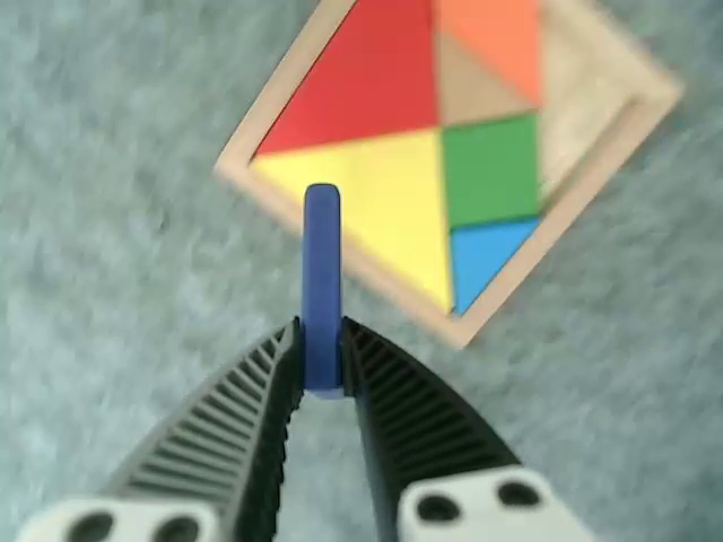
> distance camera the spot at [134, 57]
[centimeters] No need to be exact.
19cm
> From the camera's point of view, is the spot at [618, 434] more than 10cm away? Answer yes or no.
yes
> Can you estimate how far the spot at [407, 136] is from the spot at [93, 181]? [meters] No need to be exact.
0.12m
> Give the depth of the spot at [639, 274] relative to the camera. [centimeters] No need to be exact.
20cm
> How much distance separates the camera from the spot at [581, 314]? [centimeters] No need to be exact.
21cm
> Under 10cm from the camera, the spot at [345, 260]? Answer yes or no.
no
